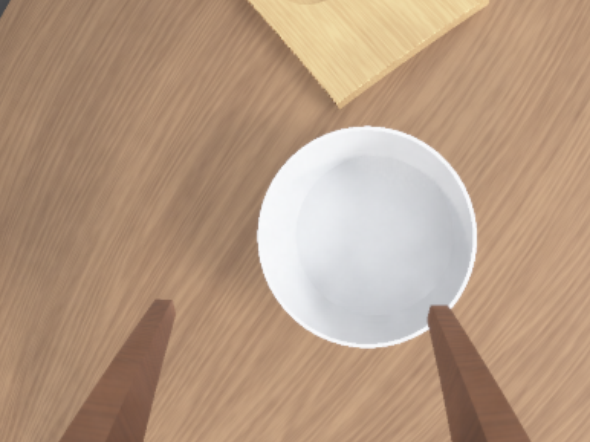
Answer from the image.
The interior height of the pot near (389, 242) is 0.06 m.
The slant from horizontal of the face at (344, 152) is 84°.
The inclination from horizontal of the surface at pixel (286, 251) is 84°.
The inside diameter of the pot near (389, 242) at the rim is 0.11 m.
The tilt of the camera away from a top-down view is 15°.
